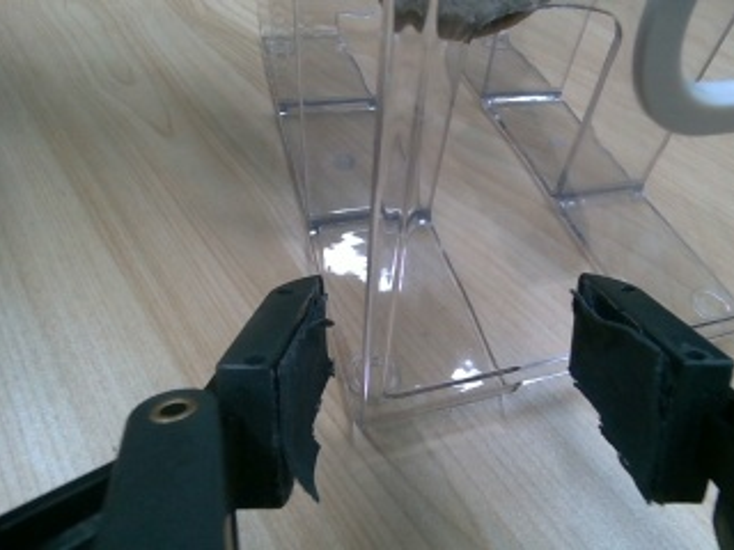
**Tell me how far it is between the spot at pixel (x=138, y=445) and the spot at pixel (x=388, y=399). Use centimeters. Tell me briefly.**
Around 9.0 centimeters, point to point.

**between the spot at pixel (x=200, y=228) and the spot at pixel (x=544, y=143) which is further from camera
Answer in a sentence.**
The spot at pixel (x=544, y=143) is deeper.

**Checking: how far is the spot at pixel (x=636, y=202) from my camera right now (centimeters)? Answer in a sentence.**
It's 20.5 centimeters away.

**What's the range from the camera to the spot at pixel (x=388, y=399) (centimeters)? Answer in a sentence.**
It's roughly 14.3 centimeters from the lens.

**Checking: how far is the spot at pixel (x=138, y=445) from my camera right now (centimeters)? Tell me briefly.**
About 6.1 centimeters.

